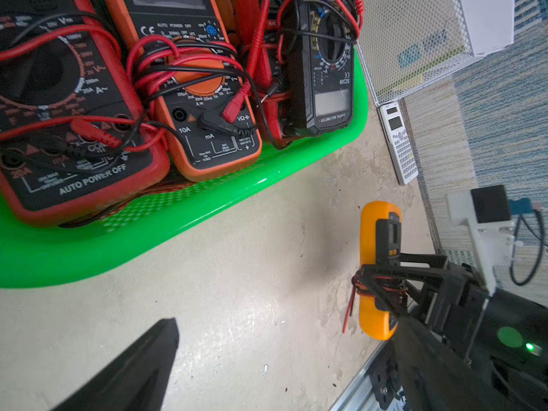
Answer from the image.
(1) How much do I need to move up or down, in my own frame, to center the gripper on the orange multimeter at (210, 153)? Round it.
Solution: Up 4 cm
(2) Tell me the sideways offset of the orange multimeter at (210, 153) relative to the end effector. Round it.
Solution: Left 6 cm
(3) How far should the end effector advance along its axis to be level with the orange multimeter at (210, 153)? Round it.
Solution: Roughly 11 cm
